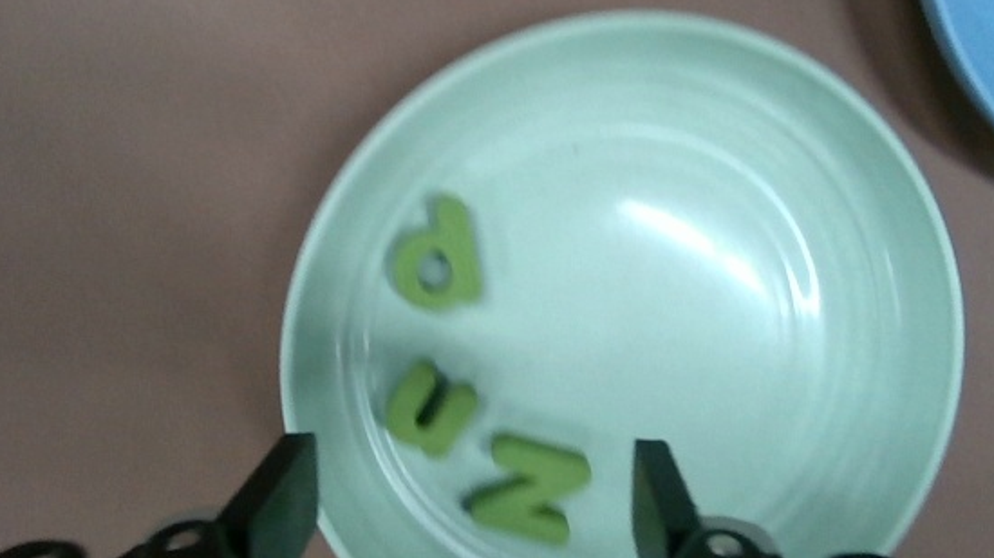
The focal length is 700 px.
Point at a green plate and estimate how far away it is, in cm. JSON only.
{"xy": [747, 320], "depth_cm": 22.4}
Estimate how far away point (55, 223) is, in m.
0.201
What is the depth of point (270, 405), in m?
0.214
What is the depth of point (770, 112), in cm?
20.8
